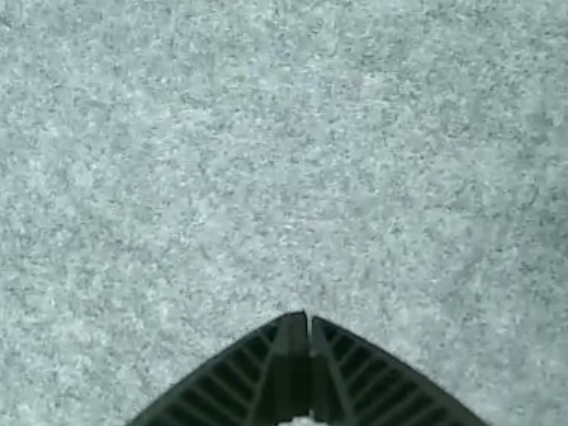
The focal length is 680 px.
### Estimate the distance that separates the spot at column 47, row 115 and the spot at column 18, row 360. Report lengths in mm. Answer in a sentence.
It comes to 99 mm.

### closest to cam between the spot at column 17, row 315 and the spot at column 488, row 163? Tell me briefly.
The spot at column 488, row 163, it seems.

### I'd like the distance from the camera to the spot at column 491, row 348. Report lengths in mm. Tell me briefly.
Roughly 222 mm.

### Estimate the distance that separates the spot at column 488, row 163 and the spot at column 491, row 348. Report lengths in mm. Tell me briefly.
roughly 62 mm

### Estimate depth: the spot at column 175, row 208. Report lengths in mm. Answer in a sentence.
It's 263 mm away.

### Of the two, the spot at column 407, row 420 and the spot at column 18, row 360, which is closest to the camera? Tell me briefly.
Closer: the spot at column 407, row 420

